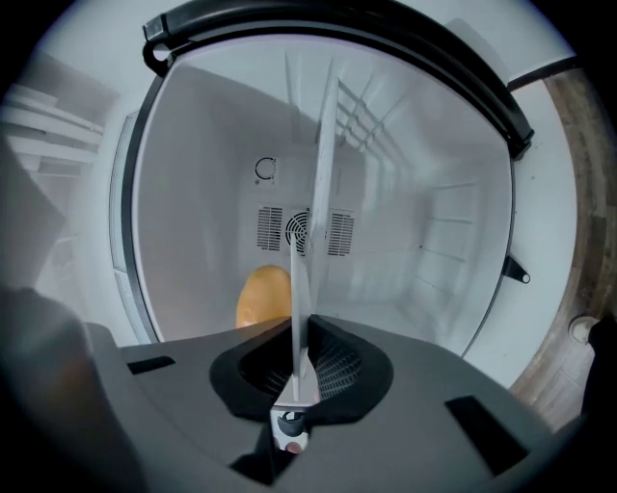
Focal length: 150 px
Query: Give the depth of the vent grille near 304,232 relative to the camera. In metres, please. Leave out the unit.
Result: 0.282
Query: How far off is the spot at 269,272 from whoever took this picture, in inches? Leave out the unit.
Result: 5.1
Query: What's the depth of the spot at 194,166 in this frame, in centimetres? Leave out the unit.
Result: 12.7
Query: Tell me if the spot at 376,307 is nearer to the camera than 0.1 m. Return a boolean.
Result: False
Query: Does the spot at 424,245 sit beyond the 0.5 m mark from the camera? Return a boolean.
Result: False
